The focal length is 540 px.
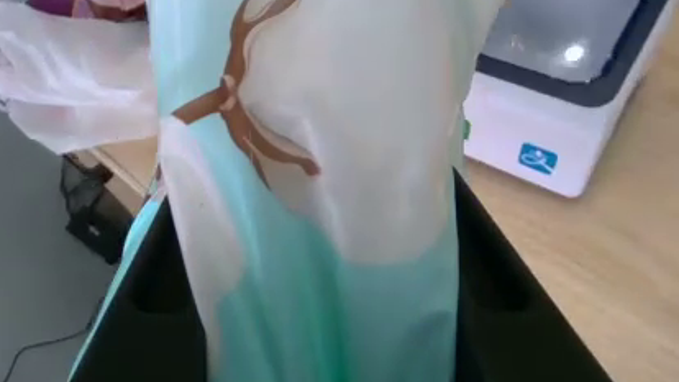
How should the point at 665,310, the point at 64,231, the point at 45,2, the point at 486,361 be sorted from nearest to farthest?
the point at 486,361 → the point at 665,310 → the point at 45,2 → the point at 64,231

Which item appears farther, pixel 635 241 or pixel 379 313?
pixel 635 241

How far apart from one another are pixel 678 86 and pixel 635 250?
0.124 m

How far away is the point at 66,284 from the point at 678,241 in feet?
4.374

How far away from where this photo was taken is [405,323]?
0.075 m

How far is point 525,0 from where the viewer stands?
309 millimetres

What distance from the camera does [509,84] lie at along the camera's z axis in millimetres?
280

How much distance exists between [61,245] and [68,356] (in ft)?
1.016

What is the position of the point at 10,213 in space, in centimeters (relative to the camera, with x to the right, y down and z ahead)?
(-94.3, 6.8, 142.9)

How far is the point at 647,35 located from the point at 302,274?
283mm

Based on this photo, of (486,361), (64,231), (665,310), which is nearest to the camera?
(486,361)

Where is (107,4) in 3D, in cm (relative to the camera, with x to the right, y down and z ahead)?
(-17.9, -14.5, 38.9)

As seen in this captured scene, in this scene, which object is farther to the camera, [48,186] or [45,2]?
[48,186]

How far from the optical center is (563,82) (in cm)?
28.2

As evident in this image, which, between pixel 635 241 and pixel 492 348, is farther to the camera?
pixel 635 241

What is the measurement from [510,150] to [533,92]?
35 millimetres

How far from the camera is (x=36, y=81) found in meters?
0.357

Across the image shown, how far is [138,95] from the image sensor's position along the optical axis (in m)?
0.337

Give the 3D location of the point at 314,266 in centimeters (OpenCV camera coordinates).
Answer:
(-0.4, 1.0, 7.3)

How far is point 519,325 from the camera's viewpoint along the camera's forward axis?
0.078 m

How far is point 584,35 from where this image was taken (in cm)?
29.4

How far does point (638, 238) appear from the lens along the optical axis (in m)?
0.308

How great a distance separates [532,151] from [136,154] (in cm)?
25.2
